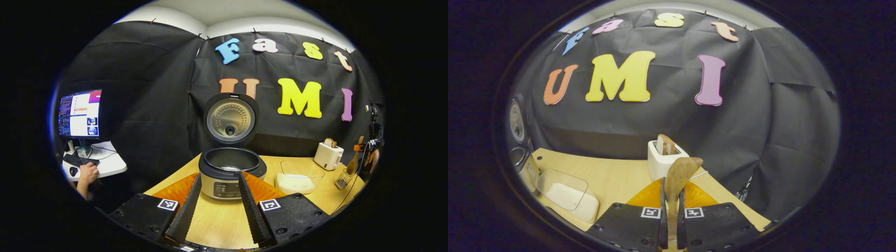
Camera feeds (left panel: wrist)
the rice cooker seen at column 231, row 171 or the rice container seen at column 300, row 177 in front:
rice cooker
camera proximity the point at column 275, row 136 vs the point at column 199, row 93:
point at column 275, row 136
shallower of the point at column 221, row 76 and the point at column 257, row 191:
point at column 257, row 191
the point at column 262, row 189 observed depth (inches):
3.6
